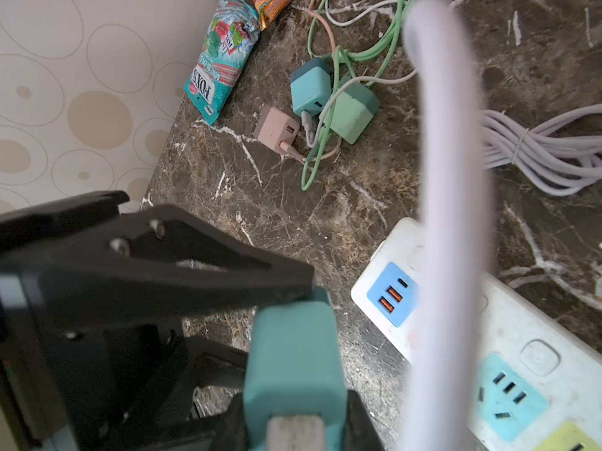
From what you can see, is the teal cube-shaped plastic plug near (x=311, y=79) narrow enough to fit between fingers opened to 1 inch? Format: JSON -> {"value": false}
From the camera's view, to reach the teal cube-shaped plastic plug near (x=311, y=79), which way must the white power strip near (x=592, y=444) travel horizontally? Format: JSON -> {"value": "left"}
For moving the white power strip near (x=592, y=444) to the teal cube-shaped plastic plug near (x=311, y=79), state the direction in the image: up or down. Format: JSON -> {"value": "up"}
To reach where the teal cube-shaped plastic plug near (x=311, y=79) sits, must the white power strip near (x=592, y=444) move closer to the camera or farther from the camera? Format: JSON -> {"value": "farther"}
